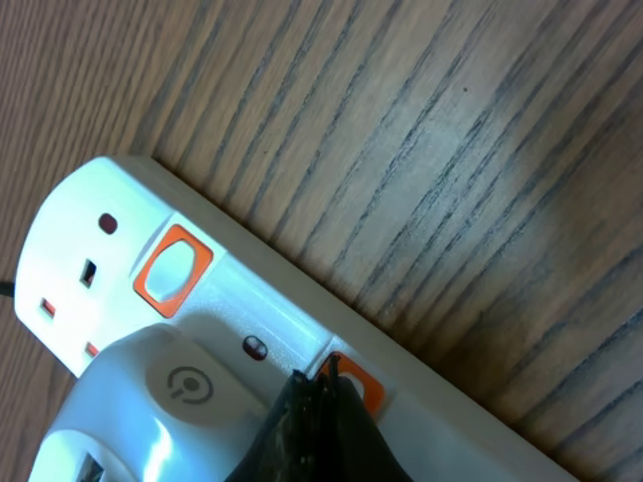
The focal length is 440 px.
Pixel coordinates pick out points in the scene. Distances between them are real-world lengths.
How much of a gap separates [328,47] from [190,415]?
9.2cm

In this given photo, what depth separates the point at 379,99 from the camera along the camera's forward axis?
10.8 centimetres

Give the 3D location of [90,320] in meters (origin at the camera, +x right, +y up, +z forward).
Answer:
(-0.067, -0.023, 0.126)

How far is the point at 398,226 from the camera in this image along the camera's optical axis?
0.366 feet

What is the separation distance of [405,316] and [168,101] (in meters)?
0.096

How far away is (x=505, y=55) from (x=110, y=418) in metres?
0.110

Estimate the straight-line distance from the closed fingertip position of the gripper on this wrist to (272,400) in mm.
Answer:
16

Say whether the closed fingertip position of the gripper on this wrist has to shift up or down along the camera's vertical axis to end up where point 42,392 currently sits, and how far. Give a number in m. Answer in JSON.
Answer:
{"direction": "down", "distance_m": 0.031}

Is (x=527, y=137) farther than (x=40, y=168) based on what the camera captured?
No

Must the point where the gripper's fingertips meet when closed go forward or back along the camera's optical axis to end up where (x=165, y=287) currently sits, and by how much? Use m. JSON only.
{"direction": "forward", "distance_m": 0.019}

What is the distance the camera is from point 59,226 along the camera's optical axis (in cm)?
12.5

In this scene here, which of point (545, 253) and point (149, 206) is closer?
point (545, 253)

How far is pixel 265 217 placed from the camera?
127 mm

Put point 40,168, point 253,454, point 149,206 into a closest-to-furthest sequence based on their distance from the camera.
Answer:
point 253,454
point 149,206
point 40,168

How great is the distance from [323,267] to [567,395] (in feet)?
0.223

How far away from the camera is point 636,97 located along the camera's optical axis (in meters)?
0.087

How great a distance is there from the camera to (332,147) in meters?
0.115

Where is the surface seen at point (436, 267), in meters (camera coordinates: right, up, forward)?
(0.029, -0.007, 0.109)

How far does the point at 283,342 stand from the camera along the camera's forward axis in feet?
0.344

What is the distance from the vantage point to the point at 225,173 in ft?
0.428

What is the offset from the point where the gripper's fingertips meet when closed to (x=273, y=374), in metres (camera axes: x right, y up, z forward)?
(-0.013, 0.002, 0.010)

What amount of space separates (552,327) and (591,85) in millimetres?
54

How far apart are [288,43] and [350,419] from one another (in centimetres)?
9.4

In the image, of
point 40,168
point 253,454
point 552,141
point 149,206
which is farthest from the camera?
point 40,168

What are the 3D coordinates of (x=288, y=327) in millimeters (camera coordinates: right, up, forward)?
(-8, -21, 105)

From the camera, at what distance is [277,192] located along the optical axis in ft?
0.408
